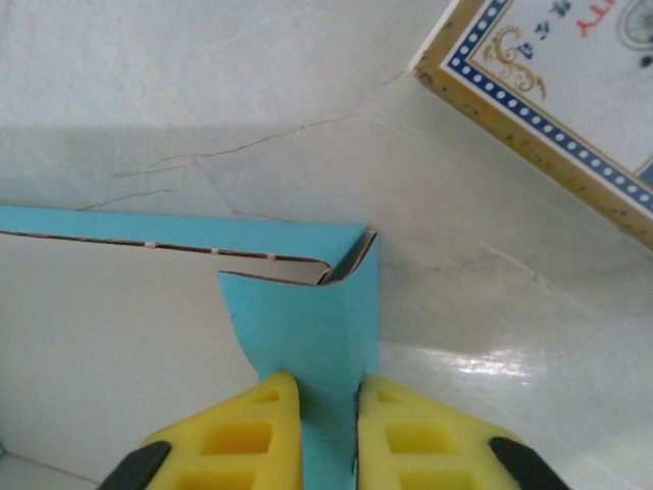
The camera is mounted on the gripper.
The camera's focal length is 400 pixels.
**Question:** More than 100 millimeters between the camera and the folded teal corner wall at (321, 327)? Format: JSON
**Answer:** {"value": false}

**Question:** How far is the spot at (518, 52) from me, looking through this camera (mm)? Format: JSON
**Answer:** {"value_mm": 60}

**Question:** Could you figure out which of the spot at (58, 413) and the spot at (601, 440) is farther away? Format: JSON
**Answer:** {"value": "spot at (58, 413)"}

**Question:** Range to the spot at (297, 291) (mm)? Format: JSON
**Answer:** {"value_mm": 76}

